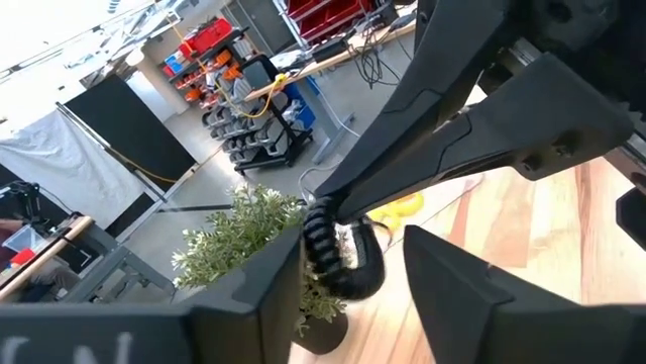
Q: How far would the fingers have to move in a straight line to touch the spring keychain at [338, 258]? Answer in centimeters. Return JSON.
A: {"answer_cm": 1.6}
